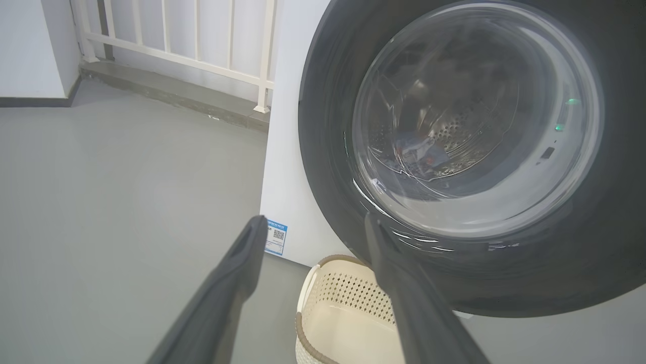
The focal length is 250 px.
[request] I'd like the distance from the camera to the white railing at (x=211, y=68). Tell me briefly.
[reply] The distance between the lens and the white railing at (x=211, y=68) is 117.5 cm.
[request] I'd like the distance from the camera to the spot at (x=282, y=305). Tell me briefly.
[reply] The distance between the lens and the spot at (x=282, y=305) is 56.0 cm.
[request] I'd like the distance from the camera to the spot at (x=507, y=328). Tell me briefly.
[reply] The distance between the lens and the spot at (x=507, y=328) is 62.3 cm.
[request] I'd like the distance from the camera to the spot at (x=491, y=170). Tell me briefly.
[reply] The distance between the lens and the spot at (x=491, y=170) is 44.5 cm.
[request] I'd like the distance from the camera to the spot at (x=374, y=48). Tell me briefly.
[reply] The distance between the lens and the spot at (x=374, y=48) is 37.6 cm.
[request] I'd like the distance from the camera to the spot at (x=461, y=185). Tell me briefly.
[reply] The distance between the lens and the spot at (x=461, y=185) is 47.4 cm.
